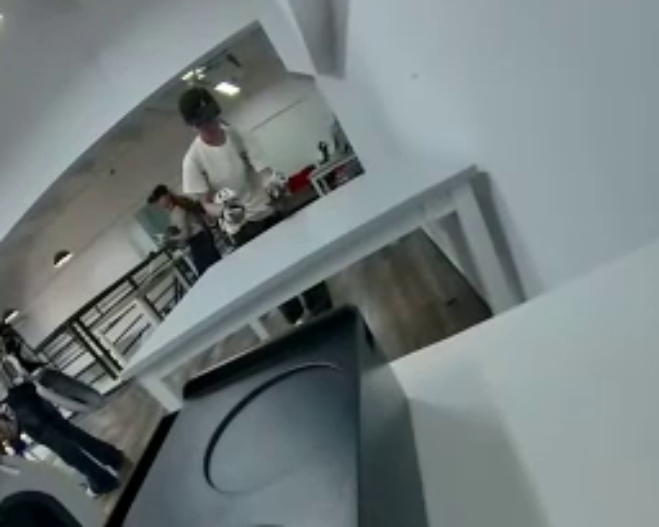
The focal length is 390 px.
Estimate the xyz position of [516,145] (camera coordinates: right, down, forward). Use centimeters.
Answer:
(29.6, -20.2, 60.5)

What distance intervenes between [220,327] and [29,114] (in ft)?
12.40

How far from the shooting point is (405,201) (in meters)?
0.81

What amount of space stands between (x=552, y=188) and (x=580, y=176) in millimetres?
97

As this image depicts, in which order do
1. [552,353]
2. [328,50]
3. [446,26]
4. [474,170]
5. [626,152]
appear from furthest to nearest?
[328,50] > [474,170] > [446,26] > [626,152] > [552,353]

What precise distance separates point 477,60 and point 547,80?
0.633 feet

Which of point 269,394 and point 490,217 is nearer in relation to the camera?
point 269,394

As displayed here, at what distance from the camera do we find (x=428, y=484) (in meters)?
0.17

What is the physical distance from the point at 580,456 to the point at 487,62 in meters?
0.58

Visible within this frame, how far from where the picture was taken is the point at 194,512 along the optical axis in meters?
0.14

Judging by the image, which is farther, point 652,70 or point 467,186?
point 467,186

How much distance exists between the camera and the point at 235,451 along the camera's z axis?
0.16m

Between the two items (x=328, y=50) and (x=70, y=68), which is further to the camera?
(x=70, y=68)

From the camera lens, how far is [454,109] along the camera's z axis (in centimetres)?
82.2

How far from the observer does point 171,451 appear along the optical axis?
0.621 feet

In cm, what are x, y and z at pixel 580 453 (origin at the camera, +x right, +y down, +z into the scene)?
(11.4, 8.0, 14.0)

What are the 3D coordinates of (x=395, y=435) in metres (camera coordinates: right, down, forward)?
(0.030, 0.077, 0.162)

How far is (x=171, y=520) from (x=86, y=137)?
4.01 meters

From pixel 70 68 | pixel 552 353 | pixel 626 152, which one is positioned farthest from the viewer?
pixel 70 68

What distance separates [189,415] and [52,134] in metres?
4.13

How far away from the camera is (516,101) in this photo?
1.752 ft

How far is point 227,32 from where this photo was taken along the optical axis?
3.05 m

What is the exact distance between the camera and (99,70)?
3.10 m
